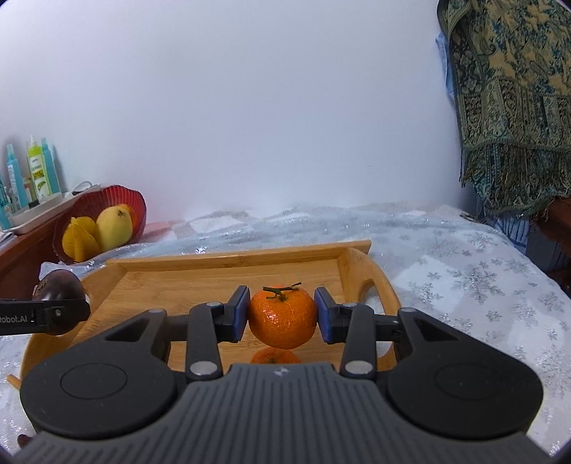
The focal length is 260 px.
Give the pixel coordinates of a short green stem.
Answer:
(278, 291)

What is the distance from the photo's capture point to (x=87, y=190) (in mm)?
545

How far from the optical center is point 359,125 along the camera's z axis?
53.5 centimetres

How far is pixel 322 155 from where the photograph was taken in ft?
1.867

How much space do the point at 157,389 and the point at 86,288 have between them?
32.5 cm

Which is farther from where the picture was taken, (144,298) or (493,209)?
(493,209)

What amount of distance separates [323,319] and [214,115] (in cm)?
55.5

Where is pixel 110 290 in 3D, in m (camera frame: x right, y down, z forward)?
(-0.236, 0.086, 0.303)

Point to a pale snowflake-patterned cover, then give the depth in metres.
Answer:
(464, 271), 0.268 metres

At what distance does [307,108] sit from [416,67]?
0.902ft

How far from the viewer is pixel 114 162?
0.606m

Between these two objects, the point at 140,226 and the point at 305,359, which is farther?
the point at 140,226

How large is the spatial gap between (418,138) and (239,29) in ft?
1.549

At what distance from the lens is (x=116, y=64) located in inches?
19.46

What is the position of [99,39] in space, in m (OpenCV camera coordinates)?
(-0.507, -0.518, 0.459)

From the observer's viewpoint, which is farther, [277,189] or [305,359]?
[277,189]

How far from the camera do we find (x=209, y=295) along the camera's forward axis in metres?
0.281

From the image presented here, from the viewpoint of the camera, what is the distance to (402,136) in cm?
53.4

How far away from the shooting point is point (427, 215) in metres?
0.430
